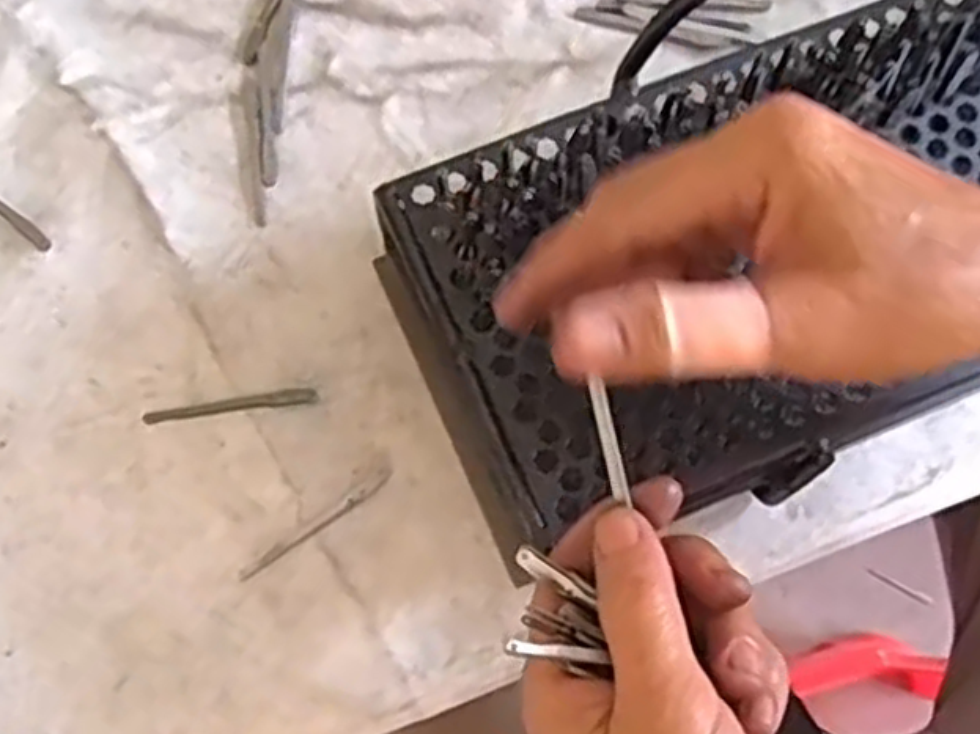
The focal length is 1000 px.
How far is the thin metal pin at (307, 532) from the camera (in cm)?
37.7
